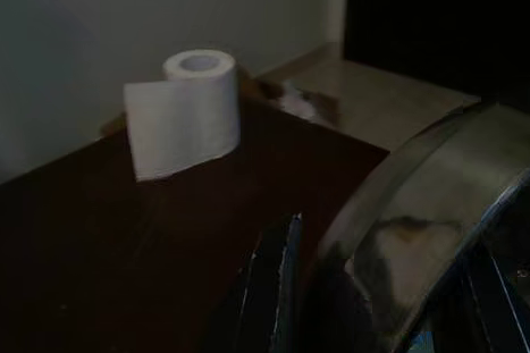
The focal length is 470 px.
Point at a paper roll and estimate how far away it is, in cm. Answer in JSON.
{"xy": [183, 117], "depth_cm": 42.6}
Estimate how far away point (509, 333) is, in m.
0.07
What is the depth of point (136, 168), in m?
0.44
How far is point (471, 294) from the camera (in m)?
0.07
